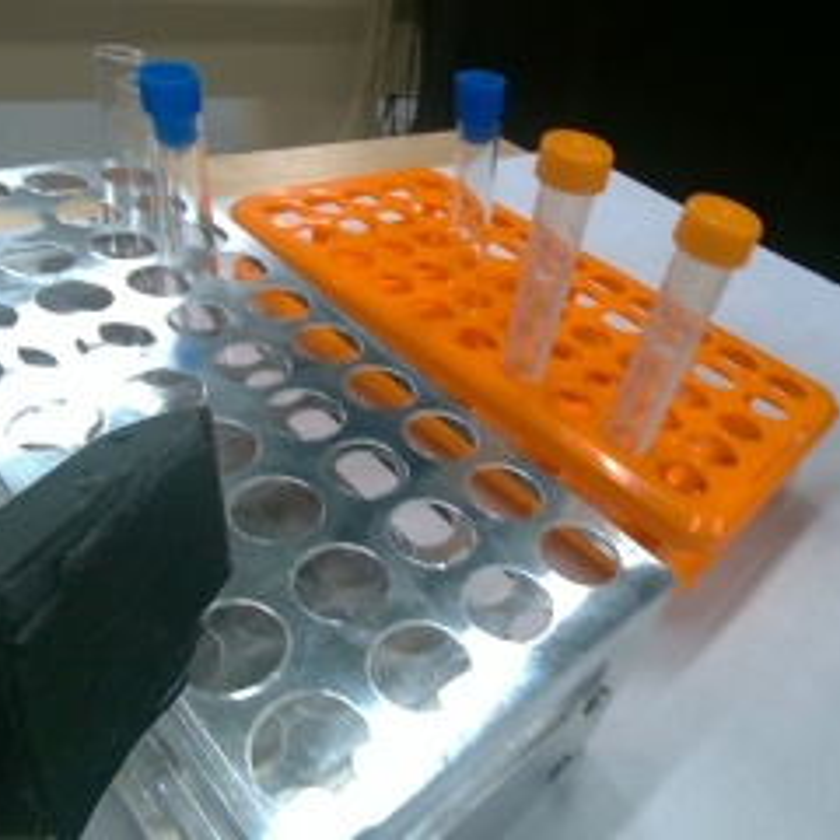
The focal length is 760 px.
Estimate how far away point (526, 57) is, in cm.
143.2
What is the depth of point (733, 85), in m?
1.155
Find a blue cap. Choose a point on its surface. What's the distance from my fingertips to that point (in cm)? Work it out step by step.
Where the fingertips would meet: at (584, 433), depth ≈ 11.2 cm
Blue cap: at (166, 78), depth ≈ 20.4 cm
Ahead = object depth − fingertip depth = 20.4 − 11.2 = 9.2 cm
Right of the fingertips ≈ -10.5 cm
Down from the fingertips ≈ -9.4 cm
Straight-line distance = √(ahead² + right² + down²) = √(9.2² + (-10.5)² + (-9.4)²) = 16.8 cm
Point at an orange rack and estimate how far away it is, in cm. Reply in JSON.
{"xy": [355, 232], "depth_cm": 33.1}
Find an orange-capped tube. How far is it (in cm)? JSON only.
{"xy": [715, 236], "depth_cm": 19.4}
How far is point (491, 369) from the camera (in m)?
0.265
